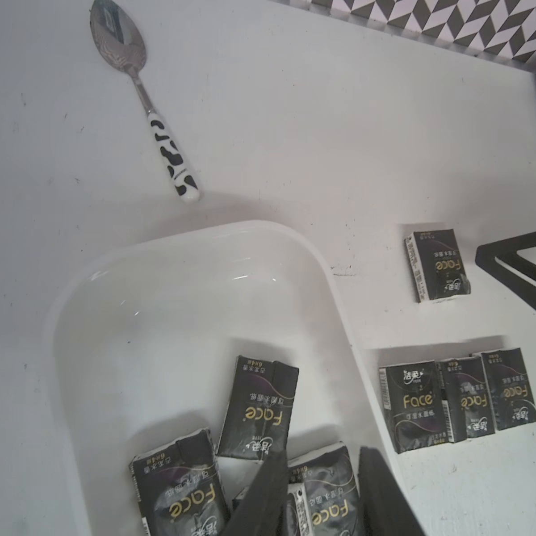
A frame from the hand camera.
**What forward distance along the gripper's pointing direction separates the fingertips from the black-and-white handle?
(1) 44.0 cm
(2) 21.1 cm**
2

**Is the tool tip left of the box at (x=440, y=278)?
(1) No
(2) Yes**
2

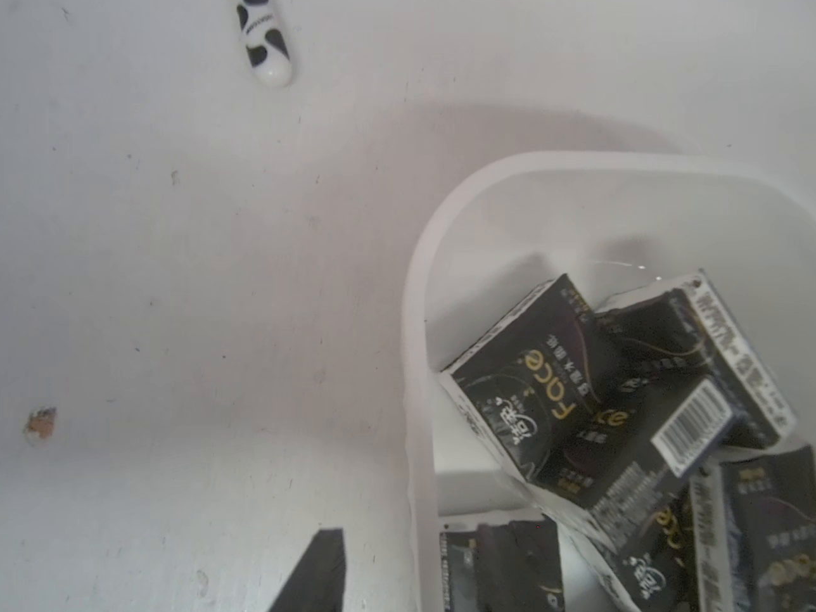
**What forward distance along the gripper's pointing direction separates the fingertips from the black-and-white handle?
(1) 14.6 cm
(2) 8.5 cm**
1

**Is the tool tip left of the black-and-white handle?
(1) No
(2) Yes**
1

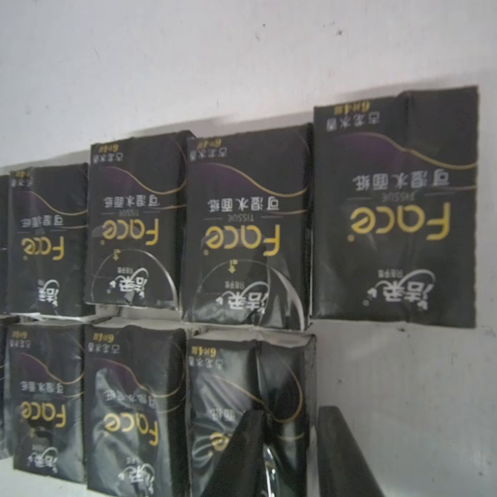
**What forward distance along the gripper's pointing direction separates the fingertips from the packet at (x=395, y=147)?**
1.7 cm.

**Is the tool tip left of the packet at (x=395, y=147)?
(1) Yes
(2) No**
1

